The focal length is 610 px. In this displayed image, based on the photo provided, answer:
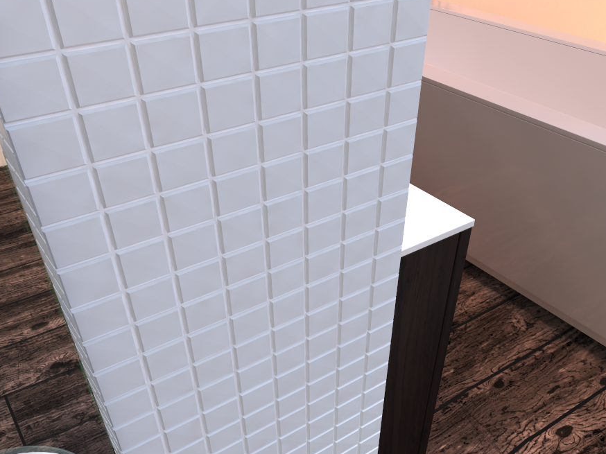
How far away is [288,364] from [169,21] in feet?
0.62

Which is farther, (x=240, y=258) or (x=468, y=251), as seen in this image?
(x=468, y=251)

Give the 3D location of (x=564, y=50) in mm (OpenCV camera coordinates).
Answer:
(965, -649, 2257)

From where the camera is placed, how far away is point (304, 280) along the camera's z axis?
29 cm

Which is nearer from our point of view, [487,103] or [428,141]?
[487,103]

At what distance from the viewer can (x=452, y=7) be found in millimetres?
2685

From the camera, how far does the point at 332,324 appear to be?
1.05 ft

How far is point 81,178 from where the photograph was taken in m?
0.20

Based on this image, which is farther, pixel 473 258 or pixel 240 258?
pixel 473 258

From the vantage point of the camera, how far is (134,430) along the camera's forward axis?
28 cm

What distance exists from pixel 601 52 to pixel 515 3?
7.31ft

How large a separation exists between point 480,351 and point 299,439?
5.19 ft

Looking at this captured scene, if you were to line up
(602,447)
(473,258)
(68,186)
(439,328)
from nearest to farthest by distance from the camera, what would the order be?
(68,186) → (439,328) → (602,447) → (473,258)

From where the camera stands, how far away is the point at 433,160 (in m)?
2.03

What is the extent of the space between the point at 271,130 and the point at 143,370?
0.12 meters

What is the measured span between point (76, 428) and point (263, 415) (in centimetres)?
12

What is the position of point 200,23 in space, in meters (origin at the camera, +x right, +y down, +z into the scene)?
(-0.03, -0.06, 0.20)

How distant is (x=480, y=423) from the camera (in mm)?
1620

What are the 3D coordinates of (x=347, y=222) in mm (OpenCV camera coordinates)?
(20, -2, 283)

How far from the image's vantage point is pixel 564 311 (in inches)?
71.9

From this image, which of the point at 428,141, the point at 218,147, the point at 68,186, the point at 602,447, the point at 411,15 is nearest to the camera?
the point at 68,186

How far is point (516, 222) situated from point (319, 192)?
5.51 feet

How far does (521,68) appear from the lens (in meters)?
2.44
